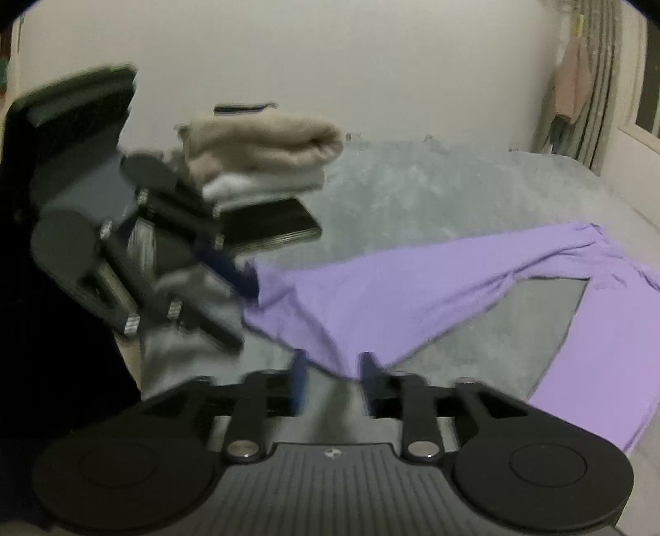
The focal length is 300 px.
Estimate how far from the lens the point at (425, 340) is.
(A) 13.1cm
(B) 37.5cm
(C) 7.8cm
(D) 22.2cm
(D) 22.2cm
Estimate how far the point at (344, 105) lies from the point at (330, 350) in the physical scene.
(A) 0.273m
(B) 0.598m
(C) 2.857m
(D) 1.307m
(D) 1.307m
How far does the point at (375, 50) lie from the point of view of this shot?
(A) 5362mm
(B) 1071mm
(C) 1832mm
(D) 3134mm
(B) 1071mm
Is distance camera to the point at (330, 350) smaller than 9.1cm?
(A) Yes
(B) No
(B) No
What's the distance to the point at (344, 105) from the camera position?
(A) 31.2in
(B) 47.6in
(B) 47.6in
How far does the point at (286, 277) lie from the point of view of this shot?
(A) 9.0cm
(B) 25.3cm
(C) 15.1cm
(B) 25.3cm
